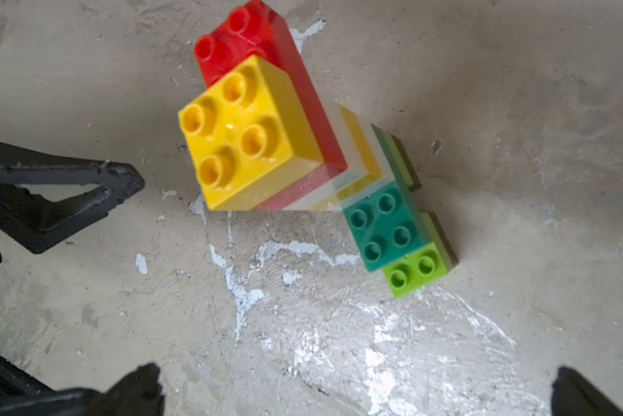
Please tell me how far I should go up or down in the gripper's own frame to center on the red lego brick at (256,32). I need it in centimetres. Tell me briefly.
That's 6.2 centimetres up, gripper frame.

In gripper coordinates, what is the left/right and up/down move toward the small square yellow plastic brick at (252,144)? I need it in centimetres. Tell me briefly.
Move the gripper 2.7 centimetres left and 4.2 centimetres up.

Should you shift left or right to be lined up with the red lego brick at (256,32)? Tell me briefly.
Left.

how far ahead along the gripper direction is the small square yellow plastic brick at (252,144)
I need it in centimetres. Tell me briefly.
Approximately 3.9 centimetres.

